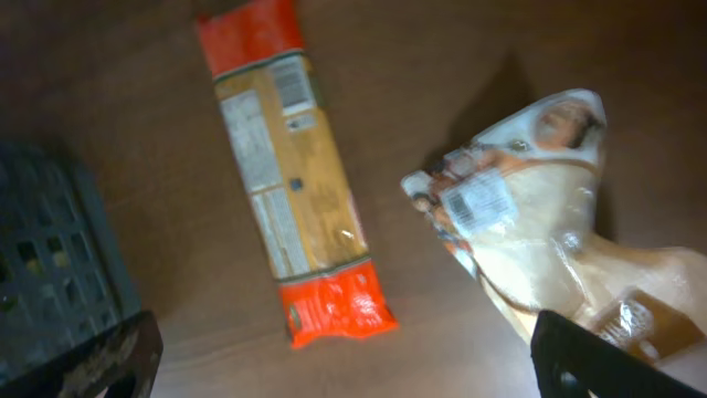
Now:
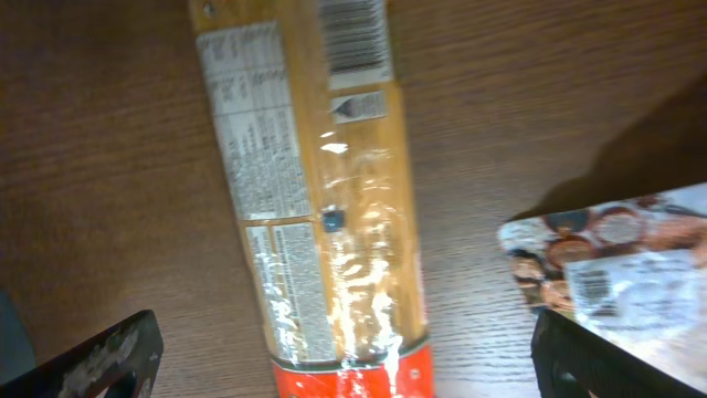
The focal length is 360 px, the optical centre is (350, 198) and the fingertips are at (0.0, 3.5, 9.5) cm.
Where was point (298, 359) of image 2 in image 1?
[289, 275]
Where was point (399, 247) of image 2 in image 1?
[336, 196]
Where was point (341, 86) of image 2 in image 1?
[289, 113]
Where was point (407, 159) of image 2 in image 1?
[333, 147]
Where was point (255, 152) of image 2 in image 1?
[252, 154]
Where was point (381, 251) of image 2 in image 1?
[325, 200]
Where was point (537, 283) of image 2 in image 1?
[429, 211]
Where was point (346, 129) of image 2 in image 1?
[295, 135]
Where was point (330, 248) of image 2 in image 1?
[296, 200]
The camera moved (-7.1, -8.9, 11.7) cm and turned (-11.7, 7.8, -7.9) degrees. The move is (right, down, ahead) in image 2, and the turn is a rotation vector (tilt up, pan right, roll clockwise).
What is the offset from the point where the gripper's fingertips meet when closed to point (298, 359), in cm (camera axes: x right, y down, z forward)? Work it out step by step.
Same point in image 1: (289, 275)
Lens distortion: small
Corrected for the turn = (289, 275) rotated by (11.7, -7.8, 7.9) degrees = (234, 189)
Shift in y = 189 - 359 = -170 px
Pixels from centre = 189 - 198 = -9 px
Depth = (focal length × move down - pixels from centre × move ahead) / shift = (360 × (-8.9) - (-9) × 11.7) / (-170) = (-3204 - (-105.3)) / (-170) = -3098.7 / (-170) = 18.2 cm
Right of the camera = (x - centre x) × depth / focal length = (298 - 350) × 18.2 / 360 = -2.6 cm
Down from the camera = (y - centre y) × depth / focal length = (359 - 198) × 18.2 / 360 = 8.1 cm
Offset = (right, down, depth) - fingertips = (-2.6, 8.1, 18.2) - (0.0, 3.5, 9.5) = (-2.6, 4.6, 8.7) cm
Between the fingers? no
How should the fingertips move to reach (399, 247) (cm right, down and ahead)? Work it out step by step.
Same point in image 1: (336, 196)
Lens distortion: small
Corrected for the turn = (336, 196) rotated by (11.7, -7.8, 7.9) degrees = (291, 115)
Shift in y = 115 - 247 = -132 px
Pixels from centre = 115 - 198 = -83 px
Depth = (focal length × move down - pixels from centre × move ahead) / shift = (360 × (-8.9) - (-83) × 11.7) / (-132) = (-3204 - (-971.1)) / (-132) = -2232.9 / (-132) = 16.9 cm
Right of the camera = (x - centre x) × depth / focal length = (399 - 350) × 16.9 / 360 = 2.3 cm
Down from the camera = (y - centre y) × depth / focal length = (247 - 198) × 16.9 / 360 = 2.3 cm
Offset = (right, down, depth) - fingertips = (2.3, 2.3, 16.9) - (0.0, 3.5, 9.5) = (2.3, -1.2, 7.4) cm
Between the fingers? no
